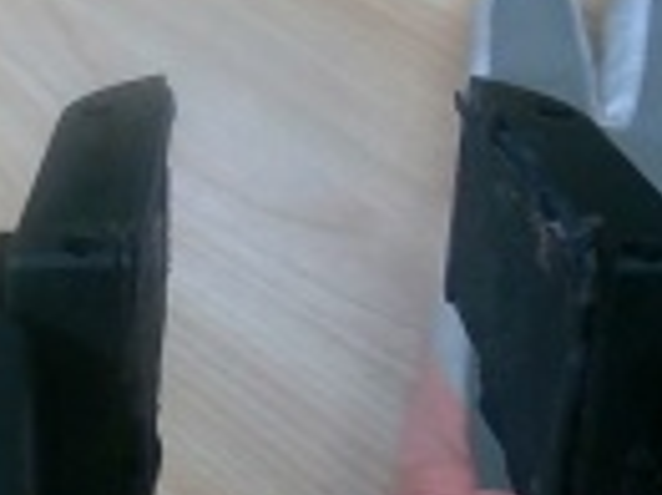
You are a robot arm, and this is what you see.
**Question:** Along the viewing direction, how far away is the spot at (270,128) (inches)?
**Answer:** 9.6 in

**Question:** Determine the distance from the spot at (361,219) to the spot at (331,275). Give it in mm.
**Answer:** 14 mm

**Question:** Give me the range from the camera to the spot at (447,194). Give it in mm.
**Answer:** 237 mm

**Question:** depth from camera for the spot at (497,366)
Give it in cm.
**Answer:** 9.5 cm

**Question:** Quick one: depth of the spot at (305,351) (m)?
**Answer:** 0.222 m

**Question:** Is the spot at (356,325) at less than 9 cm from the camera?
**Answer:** No

